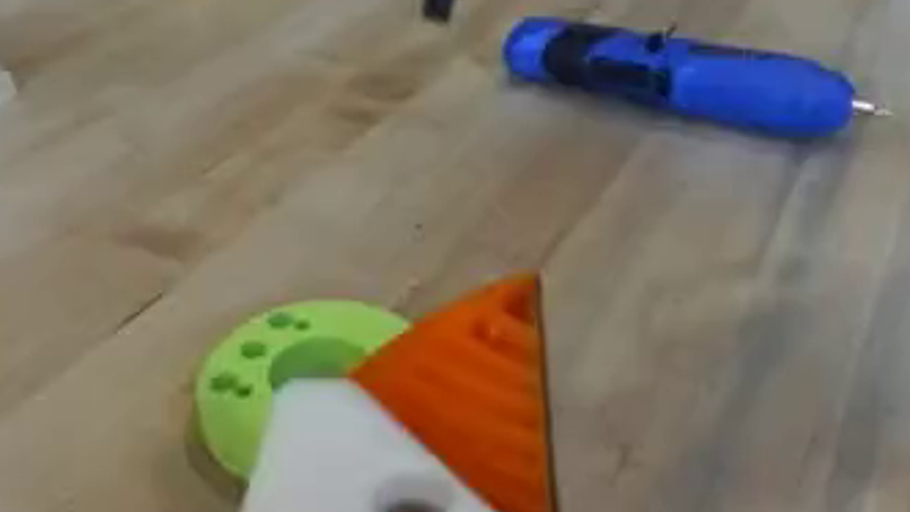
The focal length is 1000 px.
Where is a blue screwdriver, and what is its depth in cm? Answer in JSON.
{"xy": [771, 94], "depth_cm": 55.9}
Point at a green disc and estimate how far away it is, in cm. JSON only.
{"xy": [311, 340], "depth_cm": 38.4}
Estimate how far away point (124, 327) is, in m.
0.412
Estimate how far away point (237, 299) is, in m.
0.430
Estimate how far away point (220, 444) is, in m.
0.344
